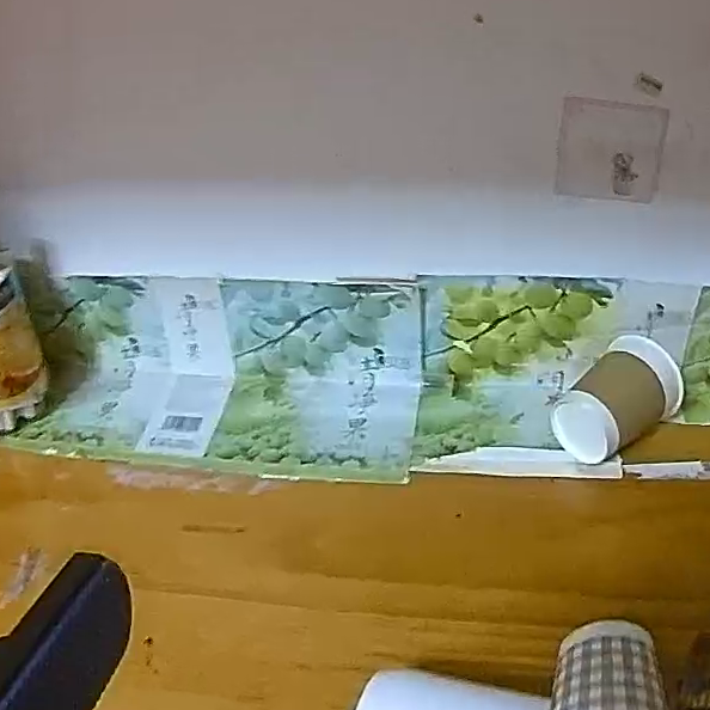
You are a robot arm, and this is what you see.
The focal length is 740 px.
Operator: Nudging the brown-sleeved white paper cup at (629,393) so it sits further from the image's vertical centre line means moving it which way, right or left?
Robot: right
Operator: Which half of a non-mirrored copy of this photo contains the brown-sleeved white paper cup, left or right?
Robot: right
